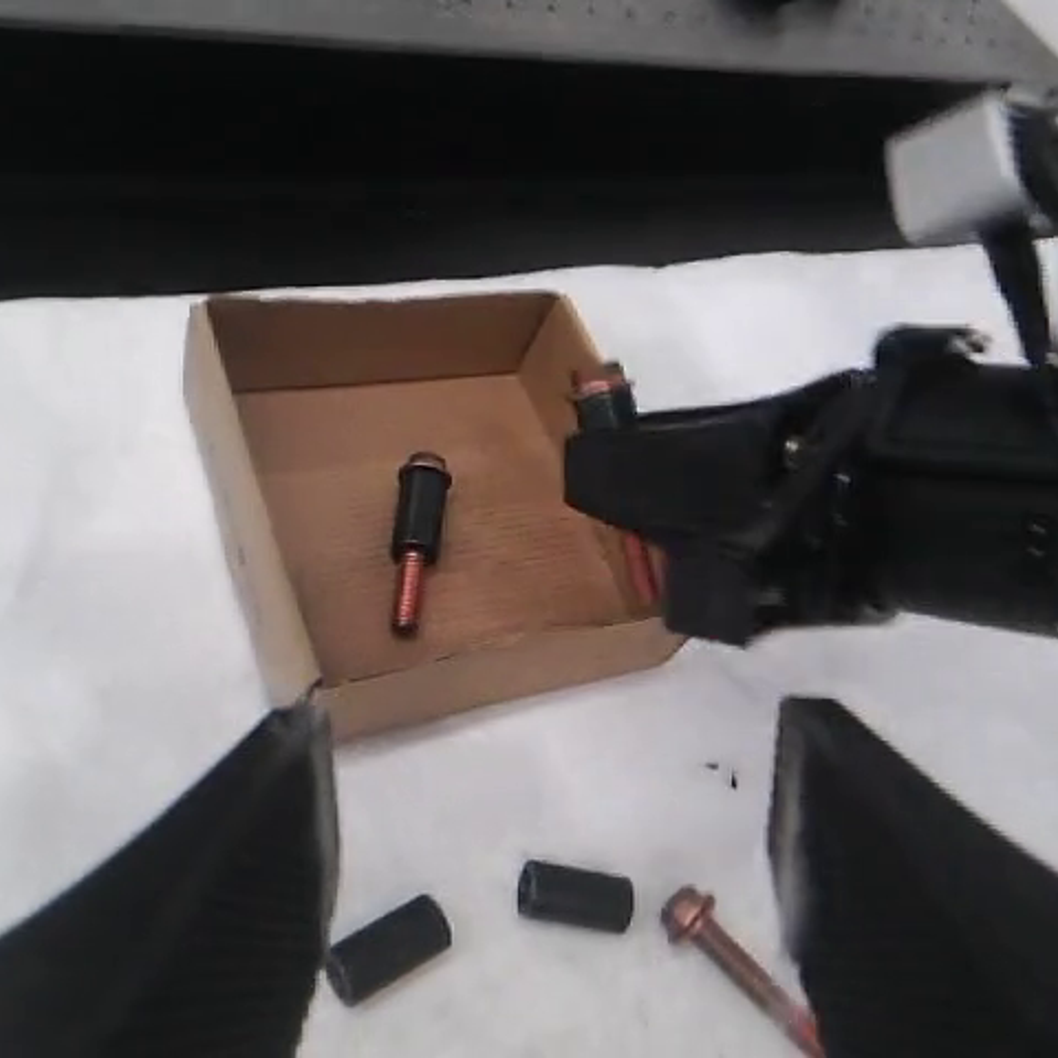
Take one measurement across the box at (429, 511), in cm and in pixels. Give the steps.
Real span: about 16.2 cm
Endpoints: (376, 302), (479, 703)
Apparent span = sqrt((479 - 376)^2 + (703 - 302)^2) = 414 px
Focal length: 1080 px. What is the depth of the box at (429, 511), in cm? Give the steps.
Distance = focal length * real span / apparent span = 1080 * 16.2 / 414 = 42.3 cm
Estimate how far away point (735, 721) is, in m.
0.416
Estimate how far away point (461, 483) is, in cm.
43.9
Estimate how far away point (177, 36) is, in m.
0.455
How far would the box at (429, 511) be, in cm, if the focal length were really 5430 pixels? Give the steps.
Distance = focal length * real span / apparent span = 5430 * 16.2 / 414 = 212.5 cm
